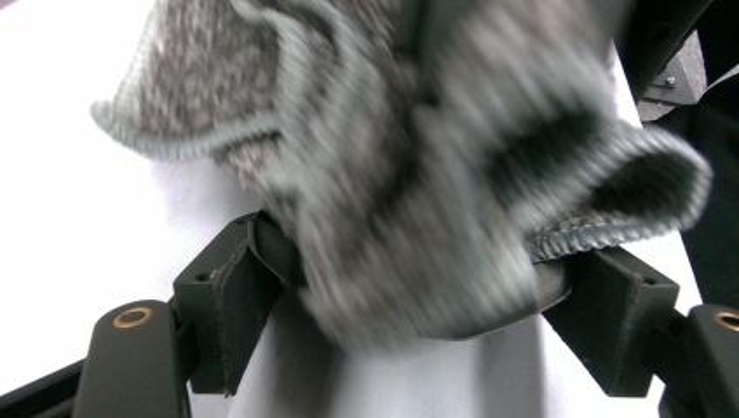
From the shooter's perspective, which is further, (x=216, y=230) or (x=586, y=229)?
(x=216, y=230)

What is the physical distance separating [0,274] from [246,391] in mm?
76

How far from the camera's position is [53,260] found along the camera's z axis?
0.105 meters

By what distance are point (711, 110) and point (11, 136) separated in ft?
1.272

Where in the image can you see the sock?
[393, 175]

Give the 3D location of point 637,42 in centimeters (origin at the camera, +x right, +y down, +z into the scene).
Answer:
(26.4, -16.5, 37.1)

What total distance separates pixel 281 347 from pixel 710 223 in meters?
0.243

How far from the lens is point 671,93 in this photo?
1130 mm

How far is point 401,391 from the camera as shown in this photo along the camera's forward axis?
9.6 centimetres

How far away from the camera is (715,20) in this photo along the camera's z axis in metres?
0.911

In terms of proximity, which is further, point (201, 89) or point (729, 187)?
point (729, 187)

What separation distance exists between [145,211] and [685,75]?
1552 mm

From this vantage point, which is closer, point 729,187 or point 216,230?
point 216,230

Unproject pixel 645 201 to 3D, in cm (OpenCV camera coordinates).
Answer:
(4.8, -0.1, 6.6)

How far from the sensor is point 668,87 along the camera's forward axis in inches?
44.95

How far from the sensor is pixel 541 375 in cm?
10.0

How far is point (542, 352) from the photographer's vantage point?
103 millimetres

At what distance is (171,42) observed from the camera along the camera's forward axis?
0.280ft
